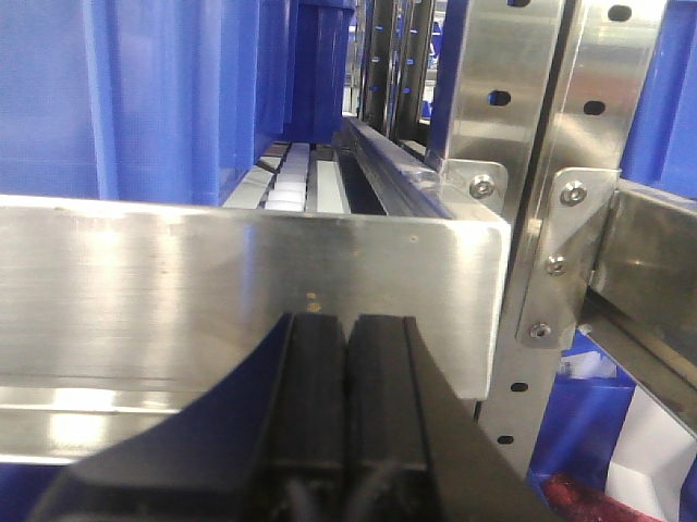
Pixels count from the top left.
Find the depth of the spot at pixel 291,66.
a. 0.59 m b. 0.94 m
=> a. 0.59 m
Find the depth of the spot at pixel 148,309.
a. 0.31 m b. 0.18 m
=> b. 0.18 m
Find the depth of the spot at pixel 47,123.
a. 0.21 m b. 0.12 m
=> a. 0.21 m
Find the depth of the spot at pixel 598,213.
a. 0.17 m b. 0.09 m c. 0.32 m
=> c. 0.32 m
